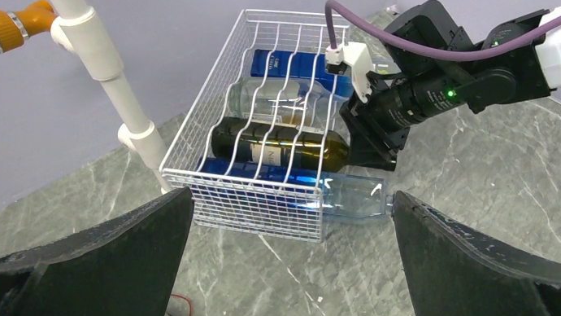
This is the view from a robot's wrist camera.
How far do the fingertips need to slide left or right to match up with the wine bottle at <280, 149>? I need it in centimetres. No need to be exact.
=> 3 cm left
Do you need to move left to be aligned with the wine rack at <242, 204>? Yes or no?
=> yes
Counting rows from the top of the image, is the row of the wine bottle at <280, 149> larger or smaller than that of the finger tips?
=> smaller
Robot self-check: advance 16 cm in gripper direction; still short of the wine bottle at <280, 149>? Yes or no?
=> yes
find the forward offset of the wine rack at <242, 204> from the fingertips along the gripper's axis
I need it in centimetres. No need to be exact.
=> 16 cm
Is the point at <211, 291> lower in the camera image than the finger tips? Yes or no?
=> yes
